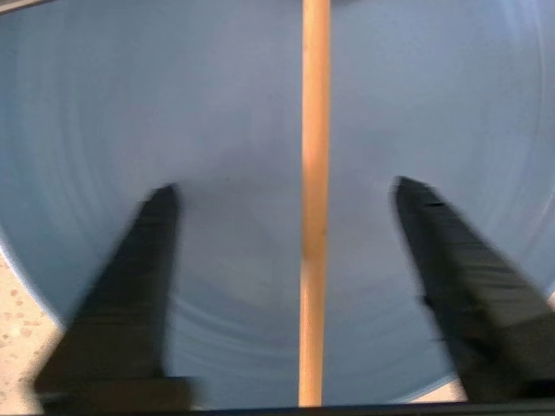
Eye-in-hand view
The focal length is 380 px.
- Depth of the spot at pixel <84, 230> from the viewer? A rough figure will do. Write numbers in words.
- Thirteen centimetres
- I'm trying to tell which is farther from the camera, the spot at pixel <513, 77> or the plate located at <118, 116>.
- The spot at pixel <513, 77>
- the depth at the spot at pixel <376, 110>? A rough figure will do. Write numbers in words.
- Fourteen centimetres
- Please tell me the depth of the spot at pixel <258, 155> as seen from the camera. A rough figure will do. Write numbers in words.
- Fourteen centimetres
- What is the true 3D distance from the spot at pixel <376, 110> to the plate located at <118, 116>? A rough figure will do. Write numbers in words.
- Nine centimetres
